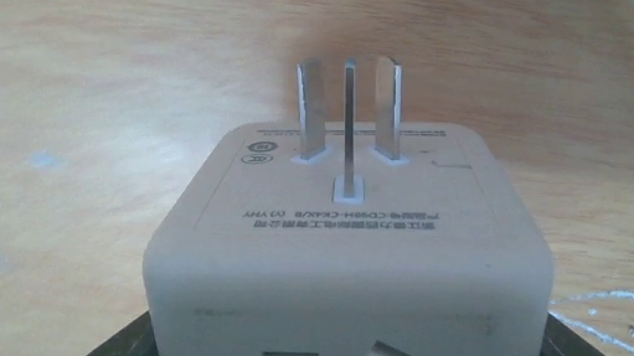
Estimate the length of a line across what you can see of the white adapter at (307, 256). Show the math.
Physical size ≈ 5.4 cm
Endpoints: (145, 256), (551, 256)
Size in the image = 551 - 145 = 406 px
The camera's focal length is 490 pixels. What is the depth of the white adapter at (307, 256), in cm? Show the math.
Depth = focal length * physical size / size in the image = 490 * 5.4 / 406 = 6.5 cm
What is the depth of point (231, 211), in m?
0.071
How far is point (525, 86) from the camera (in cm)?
12.4
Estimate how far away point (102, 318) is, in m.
0.164
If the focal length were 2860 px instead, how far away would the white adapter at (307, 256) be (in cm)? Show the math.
Depth = focal length * physical size / size in the image = 2860 * 5.4 / 406 = 38.0 cm
